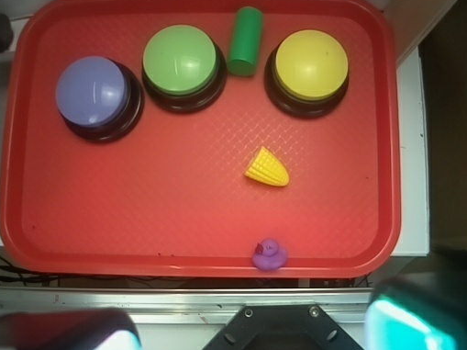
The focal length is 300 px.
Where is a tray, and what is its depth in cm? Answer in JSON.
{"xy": [116, 214], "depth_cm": 30.5}
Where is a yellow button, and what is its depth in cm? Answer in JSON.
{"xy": [311, 63], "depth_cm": 28.1}
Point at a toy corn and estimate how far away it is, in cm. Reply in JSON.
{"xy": [268, 167], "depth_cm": 28.6}
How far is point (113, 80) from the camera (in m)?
0.282
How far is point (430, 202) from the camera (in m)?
0.323
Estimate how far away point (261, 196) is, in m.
0.309
